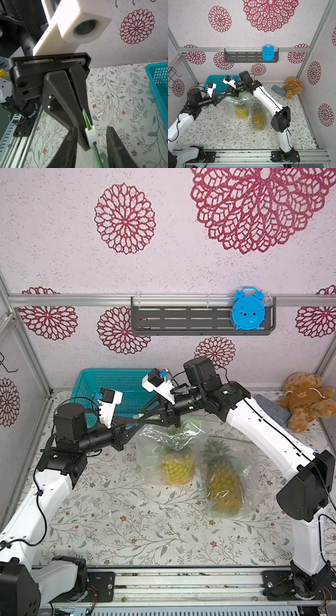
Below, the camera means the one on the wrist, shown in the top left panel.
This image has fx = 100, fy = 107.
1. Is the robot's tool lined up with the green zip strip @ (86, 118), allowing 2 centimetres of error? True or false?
true
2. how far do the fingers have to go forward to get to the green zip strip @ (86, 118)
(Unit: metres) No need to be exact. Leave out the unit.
0.01
